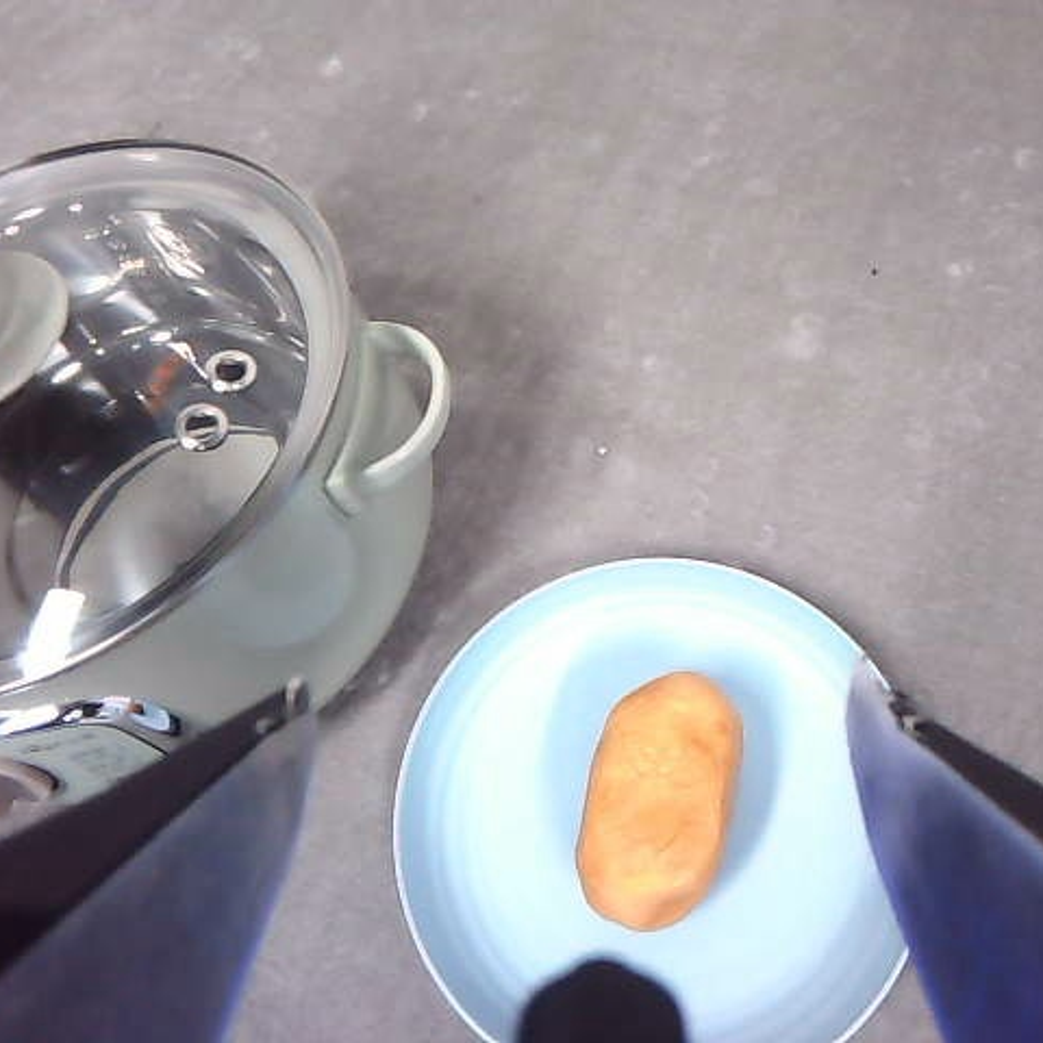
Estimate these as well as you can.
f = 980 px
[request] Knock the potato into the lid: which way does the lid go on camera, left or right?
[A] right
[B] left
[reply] B
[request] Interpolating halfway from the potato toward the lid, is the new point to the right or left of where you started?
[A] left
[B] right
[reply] A
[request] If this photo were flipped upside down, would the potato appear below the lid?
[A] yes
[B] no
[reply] B
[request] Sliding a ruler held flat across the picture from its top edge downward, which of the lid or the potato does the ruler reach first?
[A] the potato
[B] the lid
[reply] B
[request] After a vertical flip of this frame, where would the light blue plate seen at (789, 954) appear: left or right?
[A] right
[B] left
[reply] A
